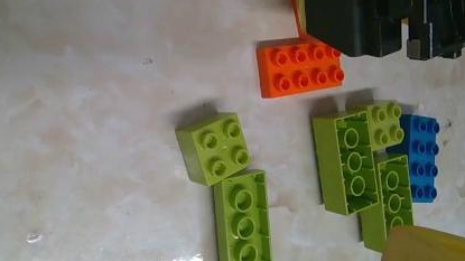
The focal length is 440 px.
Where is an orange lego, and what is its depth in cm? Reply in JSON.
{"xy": [298, 67], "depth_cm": 28.4}
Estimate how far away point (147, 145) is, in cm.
24.4
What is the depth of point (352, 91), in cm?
31.9
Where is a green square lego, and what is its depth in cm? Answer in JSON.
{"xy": [213, 146], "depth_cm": 23.8}
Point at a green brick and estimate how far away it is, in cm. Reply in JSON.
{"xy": [240, 194], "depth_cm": 26.2}
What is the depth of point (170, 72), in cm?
25.3
